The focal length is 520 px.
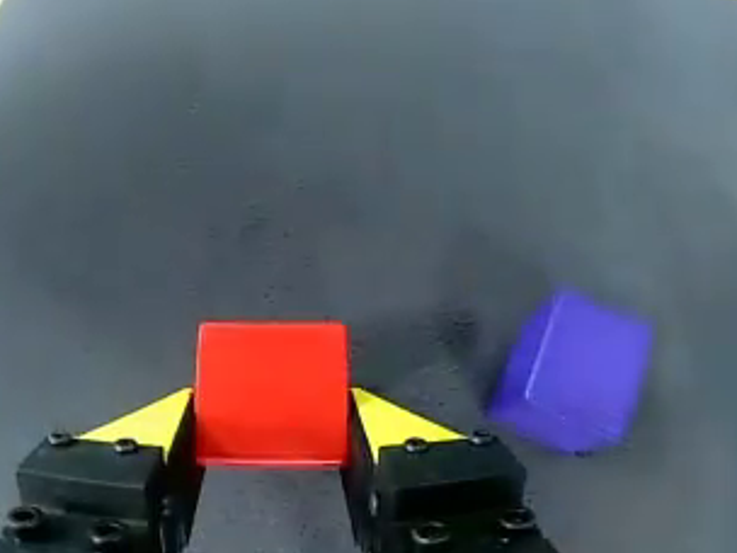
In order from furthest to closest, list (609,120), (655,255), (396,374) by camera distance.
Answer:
(609,120) > (655,255) > (396,374)

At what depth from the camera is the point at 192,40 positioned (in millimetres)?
186

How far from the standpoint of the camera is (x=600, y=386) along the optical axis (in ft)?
0.367

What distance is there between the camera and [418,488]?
67 millimetres

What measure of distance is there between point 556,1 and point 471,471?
233 mm

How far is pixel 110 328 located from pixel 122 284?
14mm

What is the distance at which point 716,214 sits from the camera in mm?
173

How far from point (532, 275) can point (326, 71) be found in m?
0.106

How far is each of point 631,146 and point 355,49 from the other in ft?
0.390

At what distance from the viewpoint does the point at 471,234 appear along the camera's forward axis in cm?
16.0

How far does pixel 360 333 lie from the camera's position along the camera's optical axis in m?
0.144

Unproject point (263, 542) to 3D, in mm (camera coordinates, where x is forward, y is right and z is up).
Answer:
(118, -24, -70)

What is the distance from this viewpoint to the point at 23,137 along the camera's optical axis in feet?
0.524

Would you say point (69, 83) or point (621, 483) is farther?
point (69, 83)

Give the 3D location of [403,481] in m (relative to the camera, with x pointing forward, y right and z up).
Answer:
(0.068, 0.006, -0.029)

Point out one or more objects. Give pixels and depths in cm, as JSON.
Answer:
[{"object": "purple cube", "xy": [570, 369], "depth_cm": 11.3}]

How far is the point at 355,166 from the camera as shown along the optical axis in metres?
0.166

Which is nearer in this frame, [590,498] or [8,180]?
[590,498]
